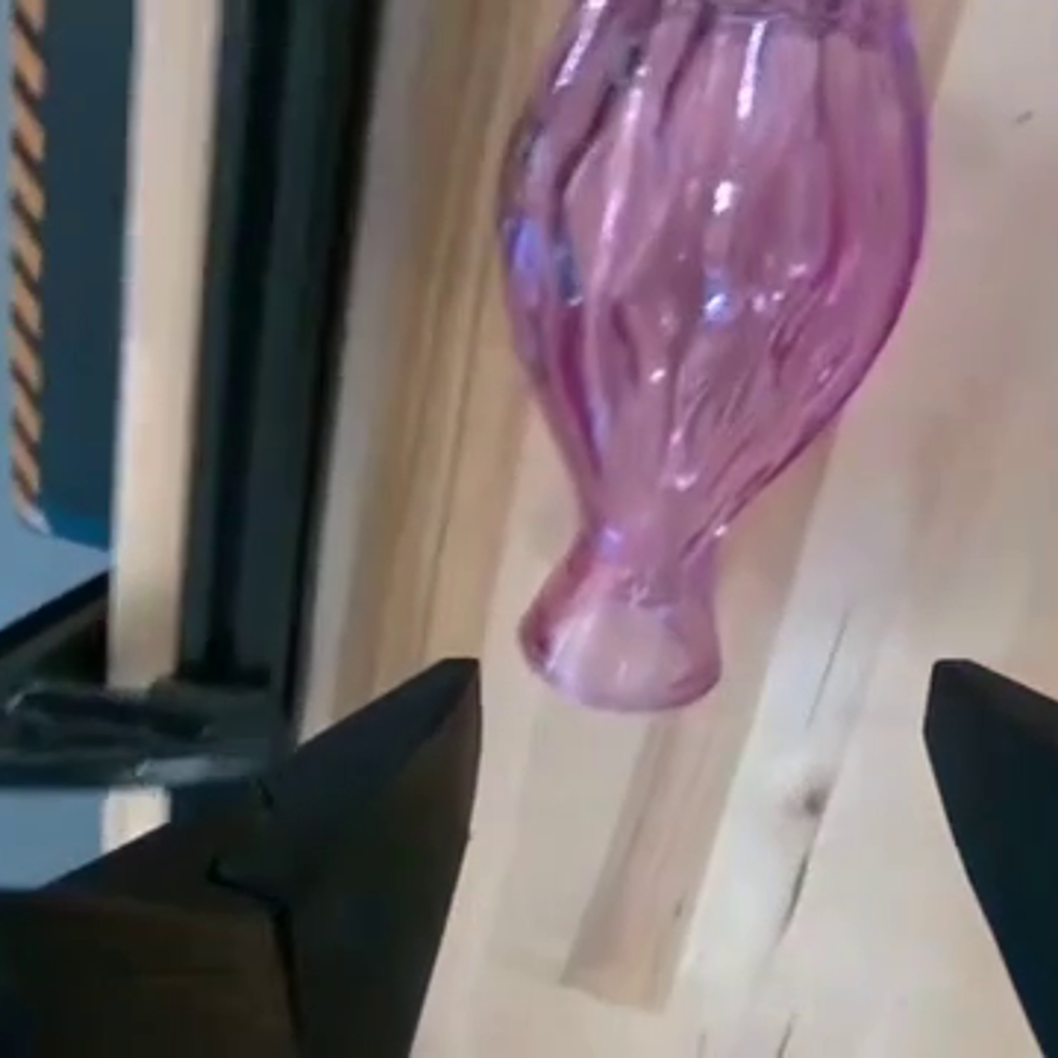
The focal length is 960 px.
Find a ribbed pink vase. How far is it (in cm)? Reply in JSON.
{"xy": [715, 180], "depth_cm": 11.9}
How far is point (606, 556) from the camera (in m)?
0.152
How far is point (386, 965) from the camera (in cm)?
7.6
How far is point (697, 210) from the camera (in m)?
0.120
